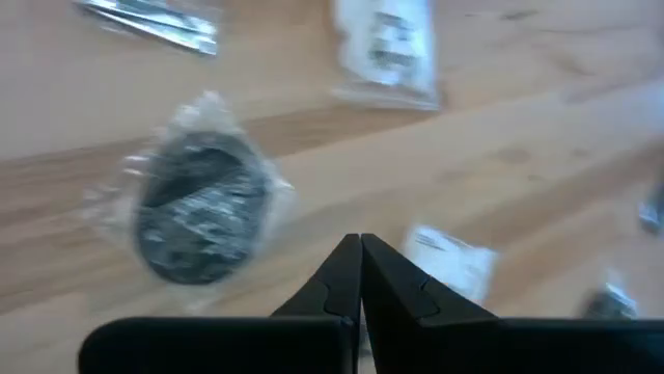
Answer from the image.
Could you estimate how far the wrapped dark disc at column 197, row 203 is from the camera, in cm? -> 20.6 cm
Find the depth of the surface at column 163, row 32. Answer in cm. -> 21.4 cm
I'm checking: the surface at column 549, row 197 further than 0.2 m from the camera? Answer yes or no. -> yes
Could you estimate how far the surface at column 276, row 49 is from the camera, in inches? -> 9.6 in
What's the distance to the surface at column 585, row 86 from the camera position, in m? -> 0.367 m
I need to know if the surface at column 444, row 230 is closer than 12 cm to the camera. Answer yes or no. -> no
